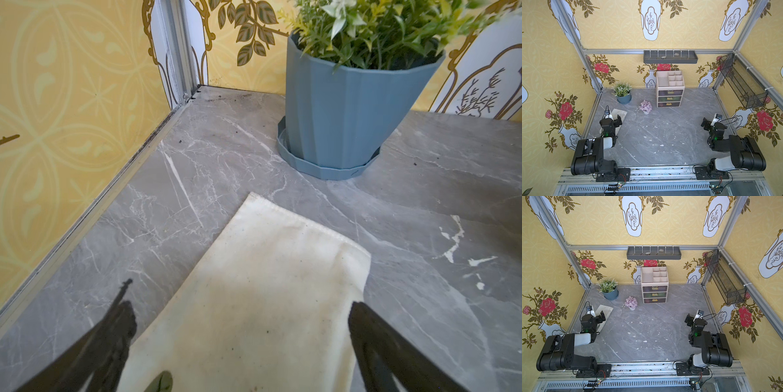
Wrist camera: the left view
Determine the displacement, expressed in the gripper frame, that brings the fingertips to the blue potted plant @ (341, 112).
Right by 91 mm, up by 58 mm and forward by 141 mm
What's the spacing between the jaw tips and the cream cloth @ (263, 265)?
100 mm
